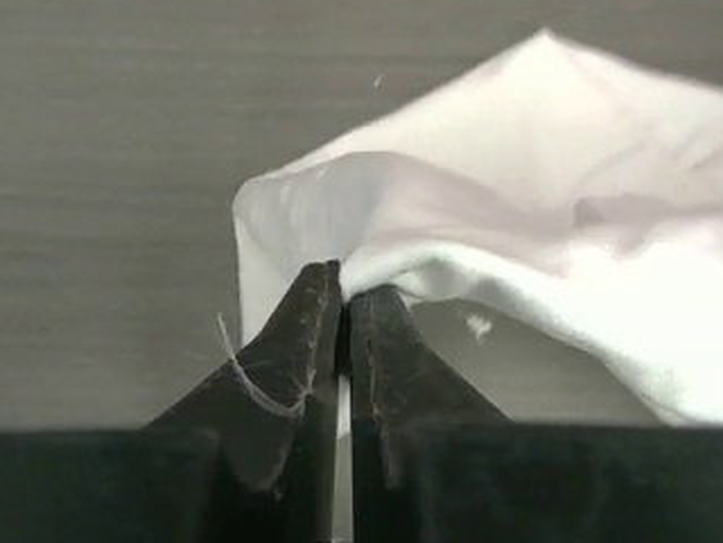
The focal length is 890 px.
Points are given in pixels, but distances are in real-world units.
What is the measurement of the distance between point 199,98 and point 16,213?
105 millimetres

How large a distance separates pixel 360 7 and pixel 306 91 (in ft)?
0.167

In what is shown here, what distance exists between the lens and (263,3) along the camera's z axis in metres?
0.435

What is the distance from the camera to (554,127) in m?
0.423

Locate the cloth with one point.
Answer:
[669, 279]

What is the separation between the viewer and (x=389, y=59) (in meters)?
0.431

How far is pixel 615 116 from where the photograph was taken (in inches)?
16.63

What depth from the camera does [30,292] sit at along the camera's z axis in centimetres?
42.5

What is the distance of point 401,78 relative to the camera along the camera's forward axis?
0.430m

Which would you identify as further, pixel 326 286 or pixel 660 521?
pixel 326 286

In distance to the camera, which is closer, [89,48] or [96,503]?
[96,503]

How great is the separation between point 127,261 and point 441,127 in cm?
16.4

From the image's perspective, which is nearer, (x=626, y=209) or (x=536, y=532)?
(x=536, y=532)

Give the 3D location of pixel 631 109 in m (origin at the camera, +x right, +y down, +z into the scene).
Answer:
(0.130, -0.078, 0.423)

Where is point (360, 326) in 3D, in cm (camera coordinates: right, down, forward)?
(0.0, 0.7, 11.7)

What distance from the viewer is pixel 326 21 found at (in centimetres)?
43.3

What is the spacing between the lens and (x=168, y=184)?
16.85 inches

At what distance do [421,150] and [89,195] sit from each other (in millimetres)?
162
